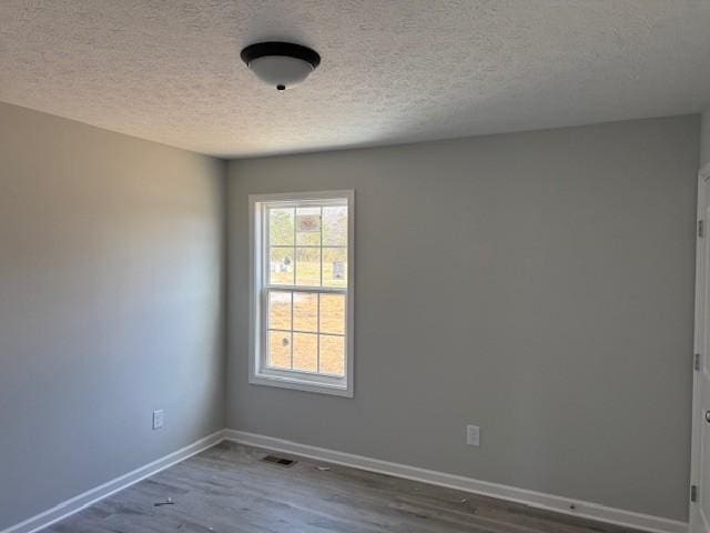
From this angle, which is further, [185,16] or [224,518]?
[224,518]

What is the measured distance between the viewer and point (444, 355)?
3426 mm

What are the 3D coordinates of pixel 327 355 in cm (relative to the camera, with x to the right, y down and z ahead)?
(-22, 74, 396)

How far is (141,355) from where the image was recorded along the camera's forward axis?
3500mm

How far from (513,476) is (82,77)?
3420 mm

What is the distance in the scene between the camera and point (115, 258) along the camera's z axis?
10.8 ft

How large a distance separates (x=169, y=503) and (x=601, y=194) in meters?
3.41

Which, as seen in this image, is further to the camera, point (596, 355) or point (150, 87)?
point (596, 355)

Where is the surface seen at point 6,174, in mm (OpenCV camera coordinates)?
(-1932, -507, 2652)

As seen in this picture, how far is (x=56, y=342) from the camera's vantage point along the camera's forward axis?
292cm

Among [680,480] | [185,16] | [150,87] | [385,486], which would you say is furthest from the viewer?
[385,486]

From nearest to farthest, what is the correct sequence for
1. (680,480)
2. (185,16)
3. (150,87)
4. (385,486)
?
1. (185,16)
2. (150,87)
3. (680,480)
4. (385,486)

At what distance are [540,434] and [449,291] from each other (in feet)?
3.63

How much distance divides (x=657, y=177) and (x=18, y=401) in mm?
3930

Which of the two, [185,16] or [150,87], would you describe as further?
[150,87]

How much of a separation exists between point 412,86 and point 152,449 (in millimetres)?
3144

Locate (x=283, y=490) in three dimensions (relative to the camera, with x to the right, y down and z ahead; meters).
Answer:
(-0.50, 1.56, 3.35)

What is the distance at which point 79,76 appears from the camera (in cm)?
222

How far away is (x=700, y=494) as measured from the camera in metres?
2.59

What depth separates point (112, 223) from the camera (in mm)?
3273

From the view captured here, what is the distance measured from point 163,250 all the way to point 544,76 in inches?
113

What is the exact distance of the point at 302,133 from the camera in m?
3.29

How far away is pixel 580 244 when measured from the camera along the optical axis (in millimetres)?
3029
